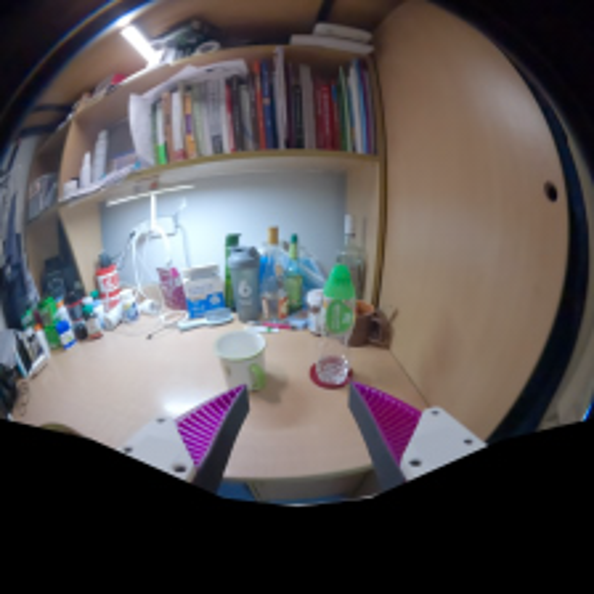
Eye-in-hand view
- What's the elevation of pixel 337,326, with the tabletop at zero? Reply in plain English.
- Its height is 149 millimetres.
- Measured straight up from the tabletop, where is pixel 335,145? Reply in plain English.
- Its height is 499 millimetres.
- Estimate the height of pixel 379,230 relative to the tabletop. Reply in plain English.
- Its height is 281 millimetres.
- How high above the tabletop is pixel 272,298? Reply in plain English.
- It's 79 millimetres up.
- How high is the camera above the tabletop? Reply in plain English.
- The camera is at 337 millimetres.
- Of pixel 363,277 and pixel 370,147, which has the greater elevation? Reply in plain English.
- Pixel 370,147 is higher.
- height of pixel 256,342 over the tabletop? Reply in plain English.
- It's 76 millimetres up.
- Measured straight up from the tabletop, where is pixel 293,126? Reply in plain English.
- It's 532 millimetres up.
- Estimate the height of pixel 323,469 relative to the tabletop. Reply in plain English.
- Its height is 0 millimetres.
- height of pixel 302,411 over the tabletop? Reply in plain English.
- It's 0 millimetres up.
